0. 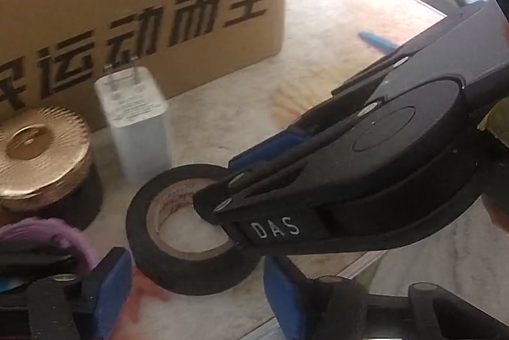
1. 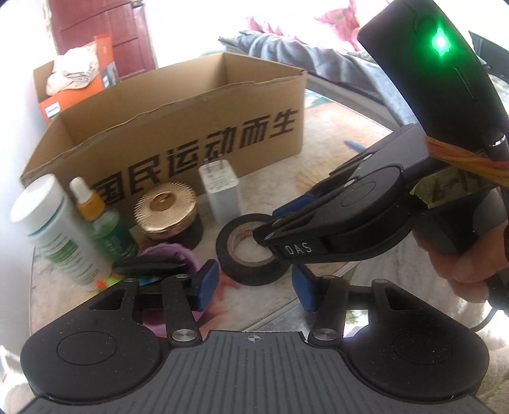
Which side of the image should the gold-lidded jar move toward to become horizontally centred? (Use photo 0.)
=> right
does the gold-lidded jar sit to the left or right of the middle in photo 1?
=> left
